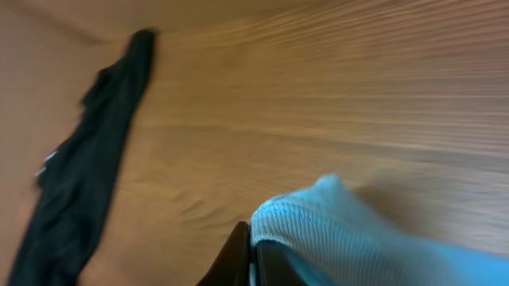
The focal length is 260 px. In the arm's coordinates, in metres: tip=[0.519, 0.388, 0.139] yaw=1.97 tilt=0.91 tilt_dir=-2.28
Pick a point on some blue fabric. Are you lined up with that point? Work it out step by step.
Blue fabric: pixel (355, 253)
Spot straight below the gripper: (339, 237)
Gap right in the picture ≈ 0.015 m
Gap up in the picture ≈ -0.010 m
Picture right, in the arm's axes = (cos(yaw), sin(yaw)) = (cos(1.97), sin(1.97)) = (-0.389, 0.921)
Picture up, in the arm's axes = (-sin(yaw), cos(yaw)) = (-0.921, -0.389)
Move = gap right * picture right + gap up * picture up = 0.015 * (-0.389, 0.921) + (-0.010) * (-0.921, -0.389) = (0.003, 0.018) m
Target = tip + move = (0.519, 0.388) + (0.003, 0.018) = (0.522, 0.406) m
Distance to move = sqrt(0.003^2 + 0.018^2) = 0.018 m
Lined up (within 0.02 m)? 0.018 < 0.02, so yes
